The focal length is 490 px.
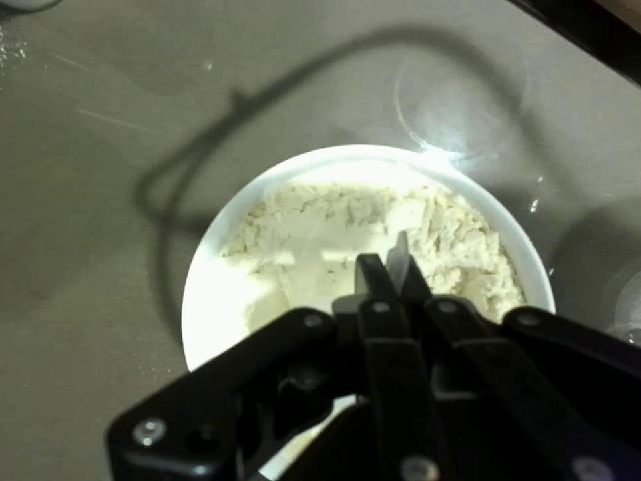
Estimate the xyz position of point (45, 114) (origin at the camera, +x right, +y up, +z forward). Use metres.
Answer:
(-0.177, 0.081, 0.308)

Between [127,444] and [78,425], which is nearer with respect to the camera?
[127,444]

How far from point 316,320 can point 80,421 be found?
10.73 inches

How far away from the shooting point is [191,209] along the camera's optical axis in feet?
0.979

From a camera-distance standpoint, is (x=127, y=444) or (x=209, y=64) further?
(x=209, y=64)

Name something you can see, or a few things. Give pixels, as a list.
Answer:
- scoop [399,254]

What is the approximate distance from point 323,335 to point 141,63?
249 millimetres

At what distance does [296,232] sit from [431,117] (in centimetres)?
11.3

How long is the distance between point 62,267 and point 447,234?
0.245m

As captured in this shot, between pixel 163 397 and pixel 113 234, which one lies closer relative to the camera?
pixel 163 397

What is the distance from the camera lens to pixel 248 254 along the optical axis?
21.9 cm

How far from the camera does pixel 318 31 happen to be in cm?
28.1

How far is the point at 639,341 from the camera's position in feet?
0.874

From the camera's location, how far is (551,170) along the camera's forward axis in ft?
0.880

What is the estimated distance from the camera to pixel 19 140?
31.2 centimetres

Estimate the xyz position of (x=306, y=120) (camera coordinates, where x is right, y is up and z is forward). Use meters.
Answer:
(-0.009, 0.070, 0.285)

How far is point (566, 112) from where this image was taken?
0.873 feet

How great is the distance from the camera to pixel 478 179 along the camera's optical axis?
273mm
